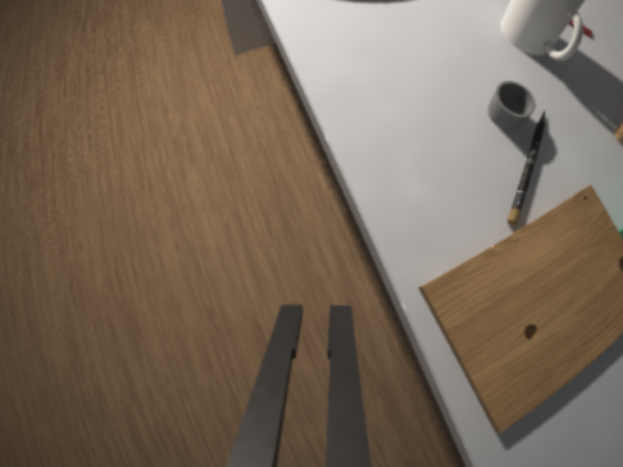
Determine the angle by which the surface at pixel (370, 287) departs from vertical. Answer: about 90 degrees
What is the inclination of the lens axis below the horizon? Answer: about 73 degrees
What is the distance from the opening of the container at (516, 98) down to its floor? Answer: about 2.2 cm
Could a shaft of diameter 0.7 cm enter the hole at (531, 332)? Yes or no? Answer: yes
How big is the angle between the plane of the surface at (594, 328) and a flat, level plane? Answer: about 0 degrees
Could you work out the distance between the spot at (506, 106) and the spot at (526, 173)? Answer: about 7.6 cm
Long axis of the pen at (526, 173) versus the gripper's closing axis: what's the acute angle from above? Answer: about 63 degrees
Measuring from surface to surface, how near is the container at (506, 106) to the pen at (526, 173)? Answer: about 1.4 cm
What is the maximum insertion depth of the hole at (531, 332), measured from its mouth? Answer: about 0.8 cm
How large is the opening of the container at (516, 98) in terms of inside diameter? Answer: about 3.7 cm
